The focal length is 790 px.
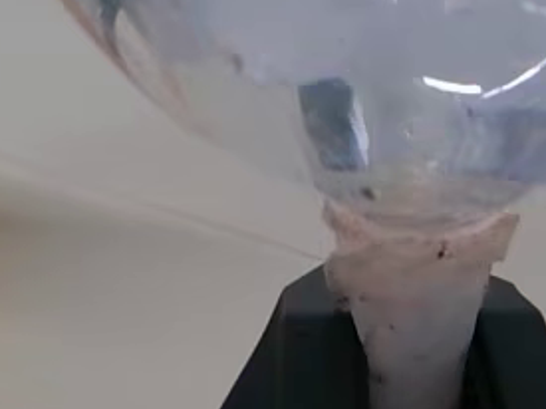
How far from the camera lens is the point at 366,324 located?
0.072 metres

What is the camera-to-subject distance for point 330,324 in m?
0.073

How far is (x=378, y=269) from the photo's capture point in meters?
0.069

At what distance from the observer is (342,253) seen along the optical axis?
72 mm

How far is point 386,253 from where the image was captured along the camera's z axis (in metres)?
0.068

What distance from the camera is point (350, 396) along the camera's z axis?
0.066 m

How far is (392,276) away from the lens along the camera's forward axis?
0.069 metres

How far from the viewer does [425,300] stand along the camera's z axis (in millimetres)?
70
